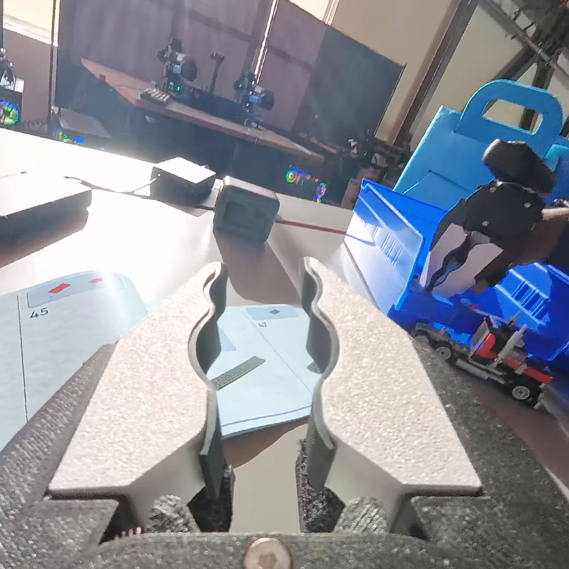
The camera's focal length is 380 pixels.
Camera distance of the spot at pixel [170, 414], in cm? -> ~7.3 cm
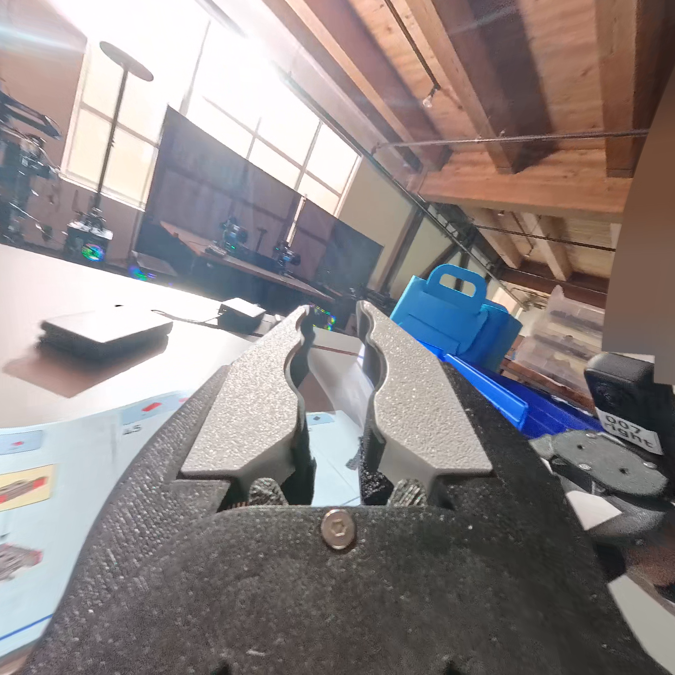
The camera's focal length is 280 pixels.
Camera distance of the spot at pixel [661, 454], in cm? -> ~21.3 cm
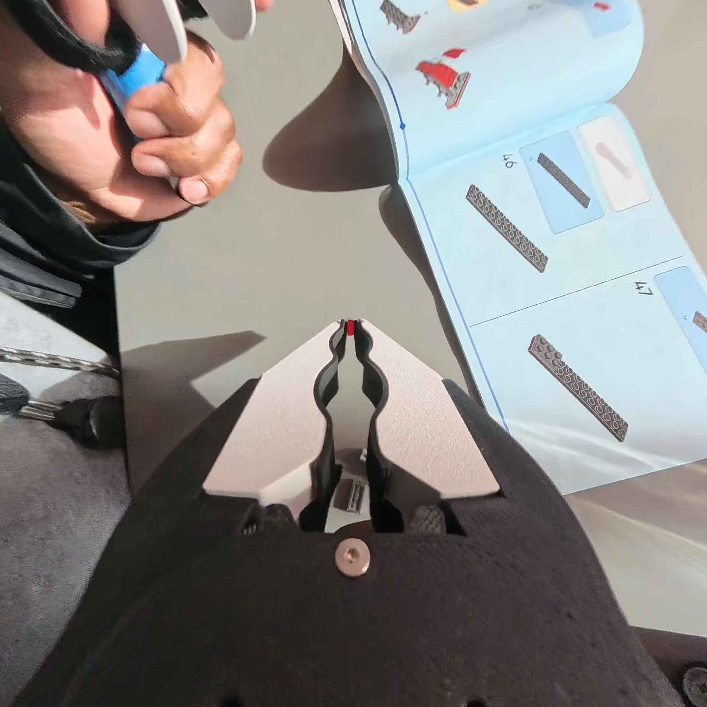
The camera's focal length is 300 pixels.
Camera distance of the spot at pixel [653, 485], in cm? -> ~14.4 cm
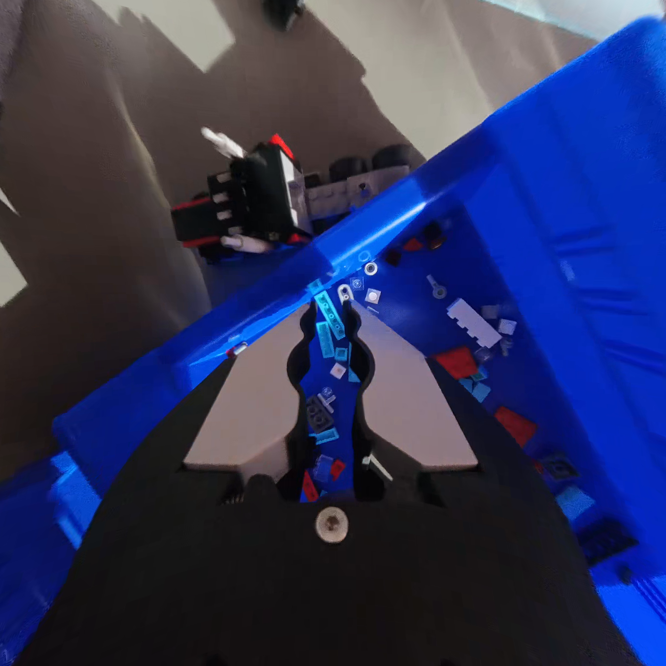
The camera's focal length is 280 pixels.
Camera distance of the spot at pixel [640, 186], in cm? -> ~7.1 cm
